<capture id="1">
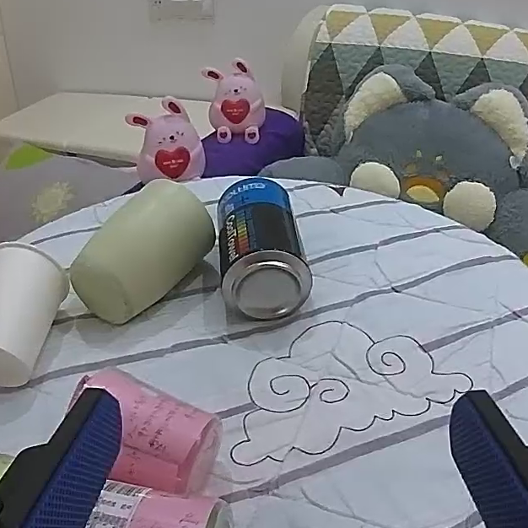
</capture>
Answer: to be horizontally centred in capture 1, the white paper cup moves right.
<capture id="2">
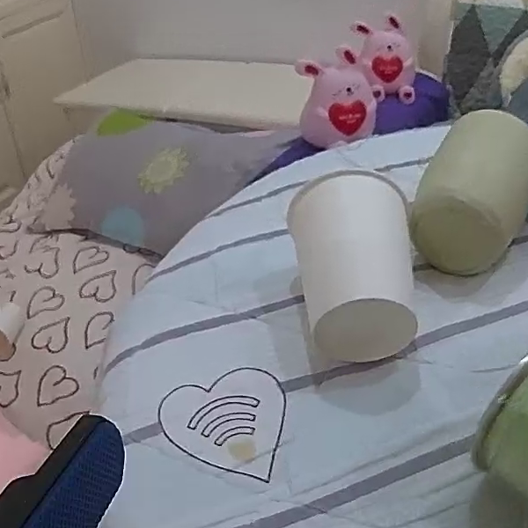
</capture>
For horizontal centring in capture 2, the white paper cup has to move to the left.
